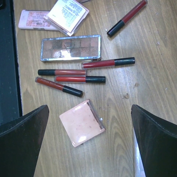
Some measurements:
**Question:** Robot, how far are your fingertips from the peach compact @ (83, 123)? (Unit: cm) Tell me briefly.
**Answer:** Around 13cm to the peach compact @ (83, 123).

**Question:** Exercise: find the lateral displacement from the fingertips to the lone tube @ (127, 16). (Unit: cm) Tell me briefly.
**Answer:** Close to 7cm to the right.

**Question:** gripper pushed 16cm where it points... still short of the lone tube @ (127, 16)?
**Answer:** yes

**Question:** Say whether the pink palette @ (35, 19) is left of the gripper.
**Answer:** yes

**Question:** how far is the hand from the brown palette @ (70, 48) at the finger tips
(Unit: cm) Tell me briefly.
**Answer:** The fingertips are 19cm from the brown palette @ (70, 48).

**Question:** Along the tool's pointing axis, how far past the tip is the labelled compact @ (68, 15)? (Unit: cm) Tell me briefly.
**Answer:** 23cm more.

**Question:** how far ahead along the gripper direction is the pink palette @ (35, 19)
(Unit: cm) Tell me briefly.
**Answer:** Looks like 25cm.

